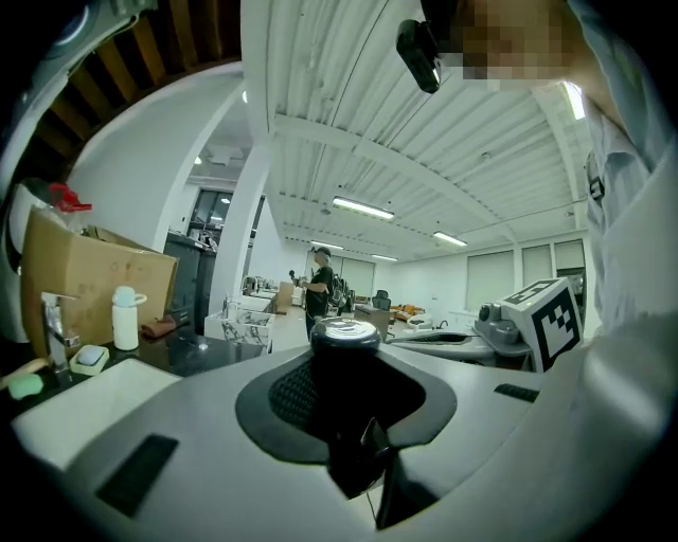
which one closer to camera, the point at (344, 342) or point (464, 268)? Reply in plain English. Of the point at (344, 342) and point (464, 268), the shallower in depth is the point at (344, 342).
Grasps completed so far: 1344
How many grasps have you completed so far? I have completed 1344 grasps so far.
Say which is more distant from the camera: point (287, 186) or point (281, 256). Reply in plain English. Of point (287, 186) and point (281, 256), the one with the larger depth is point (281, 256).
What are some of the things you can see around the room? Cardboard box, faucet, sink, bottle, soap, ceiling lights, person, patterned cube
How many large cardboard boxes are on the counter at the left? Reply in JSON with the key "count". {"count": 1}
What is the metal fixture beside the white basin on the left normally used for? It is a faucet, normally used to supply running water to the sink.
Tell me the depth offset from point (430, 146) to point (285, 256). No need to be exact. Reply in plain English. Point (285, 256) is farther from the camera than point (430, 146) by 4.0 m.
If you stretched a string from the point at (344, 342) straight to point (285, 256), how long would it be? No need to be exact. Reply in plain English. Measured in 3D, the distance from the point at (344, 342) to point (285, 256) is 5.9 m.
